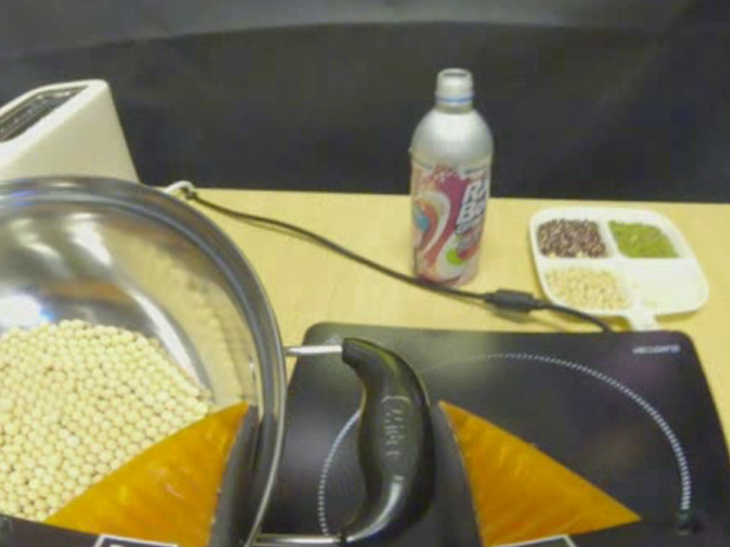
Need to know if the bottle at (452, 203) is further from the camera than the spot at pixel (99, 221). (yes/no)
Yes

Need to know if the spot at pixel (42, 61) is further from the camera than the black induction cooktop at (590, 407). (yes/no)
Yes

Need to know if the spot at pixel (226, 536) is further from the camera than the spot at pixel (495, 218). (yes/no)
No

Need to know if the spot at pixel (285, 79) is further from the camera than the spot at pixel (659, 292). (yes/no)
Yes

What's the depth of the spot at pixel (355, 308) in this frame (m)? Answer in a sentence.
It's roughly 0.450 metres from the lens.

